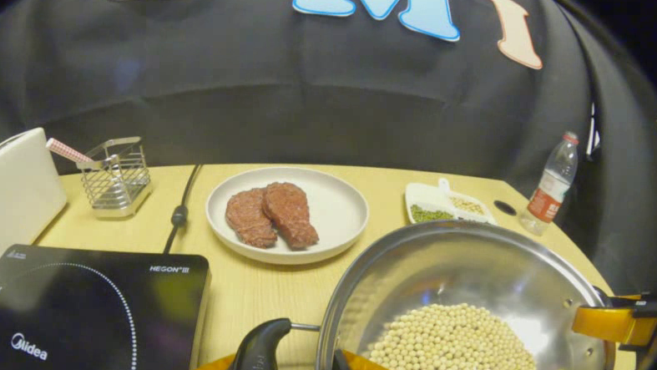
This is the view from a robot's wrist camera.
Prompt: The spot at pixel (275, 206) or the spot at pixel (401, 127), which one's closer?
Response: spot at pixel (275, 206)

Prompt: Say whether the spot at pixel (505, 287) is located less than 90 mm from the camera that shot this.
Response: No

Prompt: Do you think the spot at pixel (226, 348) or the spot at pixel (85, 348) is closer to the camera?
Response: spot at pixel (85, 348)

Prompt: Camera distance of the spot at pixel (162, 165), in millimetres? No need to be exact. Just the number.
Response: 500

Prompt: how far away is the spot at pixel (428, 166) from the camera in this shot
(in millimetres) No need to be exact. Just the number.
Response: 617

